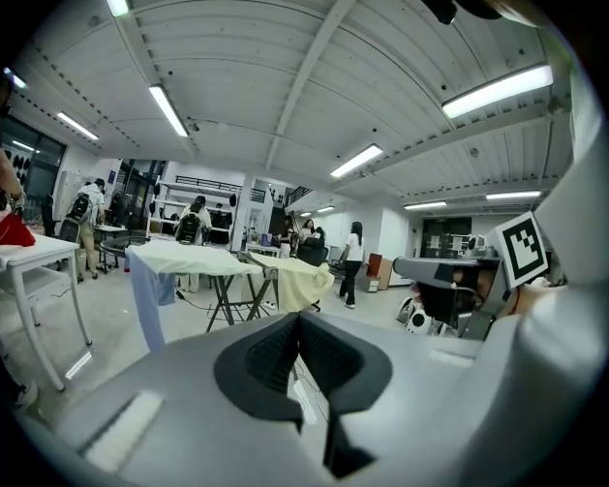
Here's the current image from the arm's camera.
viewer distance to the white cloth @ (x=191, y=258)	0.42 meters.
viewer distance to the spot at (x=253, y=144)	2.61 meters.
viewer distance to the spot at (x=345, y=146)	2.36 meters.
viewer distance to the spot at (x=323, y=277)	0.84 meters.
